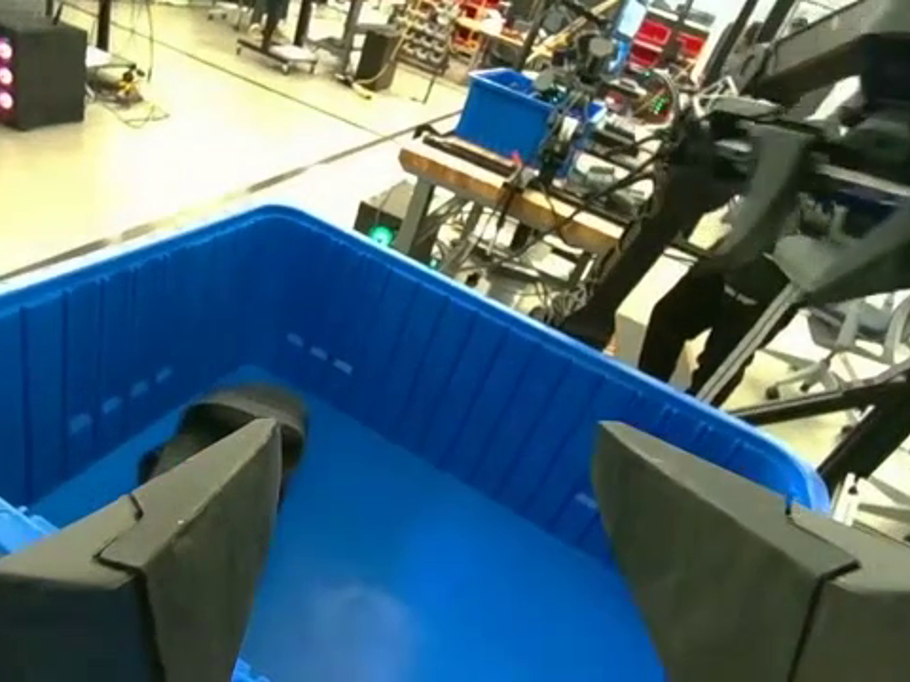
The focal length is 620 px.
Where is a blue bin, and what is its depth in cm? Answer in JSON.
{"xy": [507, 114], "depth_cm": 194.5}
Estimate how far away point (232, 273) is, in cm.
60.4
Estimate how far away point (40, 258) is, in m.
2.31
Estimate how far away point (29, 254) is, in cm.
230.3
